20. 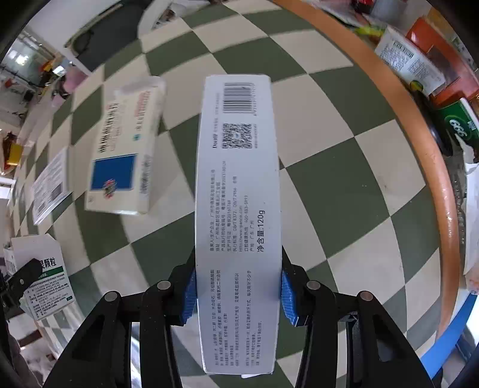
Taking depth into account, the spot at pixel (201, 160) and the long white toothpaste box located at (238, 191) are 2.8 centimetres apart.
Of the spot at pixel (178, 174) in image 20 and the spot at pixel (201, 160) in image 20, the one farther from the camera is the spot at pixel (178, 174) in image 20.
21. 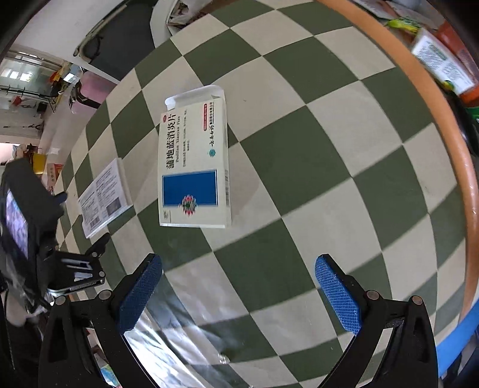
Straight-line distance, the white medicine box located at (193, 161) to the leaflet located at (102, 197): 17.0 centimetres.
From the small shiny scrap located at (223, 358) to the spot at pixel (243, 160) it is 25.4 centimetres.
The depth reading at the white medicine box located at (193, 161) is 16.6 centimetres.
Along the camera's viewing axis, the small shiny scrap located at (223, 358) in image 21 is 18.5 centimetres out.
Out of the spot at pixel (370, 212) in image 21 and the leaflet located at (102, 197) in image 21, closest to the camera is the spot at pixel (370, 212) in image 21.
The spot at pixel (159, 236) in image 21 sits 19.7 centimetres from the camera.
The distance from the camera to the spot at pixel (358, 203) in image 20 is 12.9 centimetres.
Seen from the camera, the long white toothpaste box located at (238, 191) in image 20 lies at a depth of 10.1 centimetres.
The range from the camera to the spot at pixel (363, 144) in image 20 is 13.2 centimetres.
